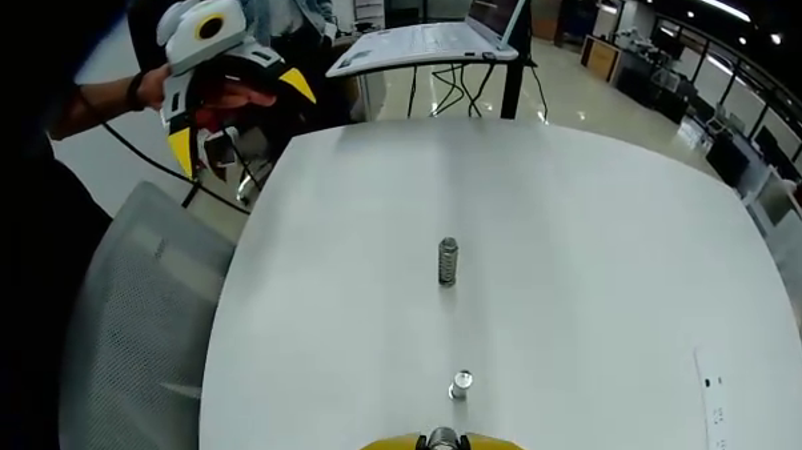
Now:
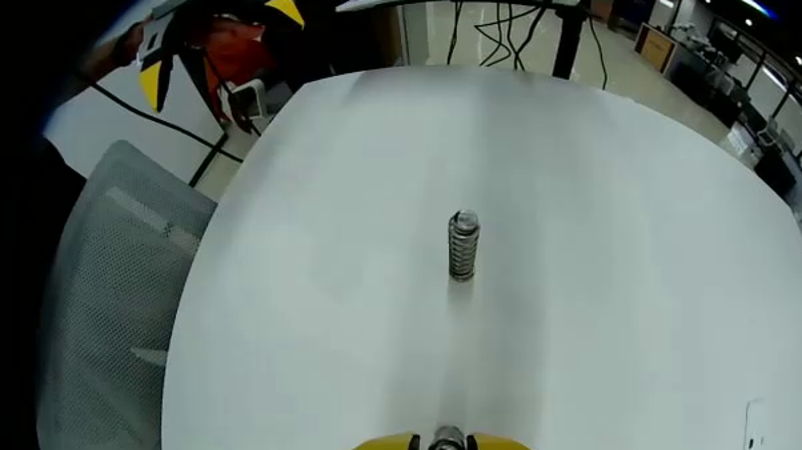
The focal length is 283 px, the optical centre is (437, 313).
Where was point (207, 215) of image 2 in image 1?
[228, 254]
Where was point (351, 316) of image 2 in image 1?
[370, 321]
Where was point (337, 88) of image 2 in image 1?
[326, 142]
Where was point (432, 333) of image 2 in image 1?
[432, 326]
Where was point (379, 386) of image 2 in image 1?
[398, 368]
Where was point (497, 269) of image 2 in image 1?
[472, 278]
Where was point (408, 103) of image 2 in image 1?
[388, 155]
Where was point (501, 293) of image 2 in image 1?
[477, 294]
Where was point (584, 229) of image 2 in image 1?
[532, 242]
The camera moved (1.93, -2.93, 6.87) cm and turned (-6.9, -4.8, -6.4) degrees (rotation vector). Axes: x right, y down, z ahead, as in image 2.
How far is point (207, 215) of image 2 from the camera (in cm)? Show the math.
Match in image 1: (228, 254)
Lens distortion: too large to triangulate
Estimated depth ~ 22.2 cm
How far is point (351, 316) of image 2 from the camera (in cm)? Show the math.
Match in image 1: (370, 321)
Lens distortion: small
Without the rotation = (370, 321) rotated by (6.9, 4.8, 6.4) degrees = (396, 281)
Disparity in x = 396 - 351 = 45 px
Pixels from centre = 396 - 437 = -41 px
Depth = (focal length * move right - pixels from centre * move ahead) / disparity = (283 * 1.93 - (-41) * 6.87) / 45 = (546.19 - (-281.67)) / 45 = 827.86 / 45 = 18.4 cm
